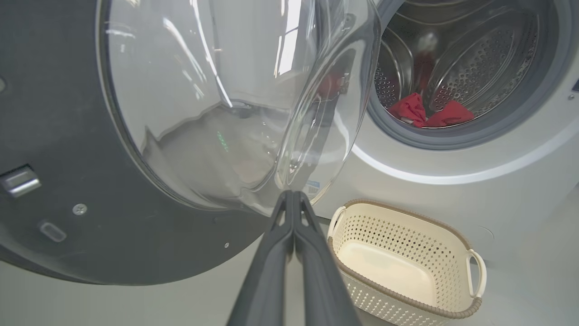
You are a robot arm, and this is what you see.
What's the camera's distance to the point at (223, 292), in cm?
44 centimeters
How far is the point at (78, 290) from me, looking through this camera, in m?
0.40 meters
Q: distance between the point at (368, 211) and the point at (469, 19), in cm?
55 centimeters
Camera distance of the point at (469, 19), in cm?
54 centimeters
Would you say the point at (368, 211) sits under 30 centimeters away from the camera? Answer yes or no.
No
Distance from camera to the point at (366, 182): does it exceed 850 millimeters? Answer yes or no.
No
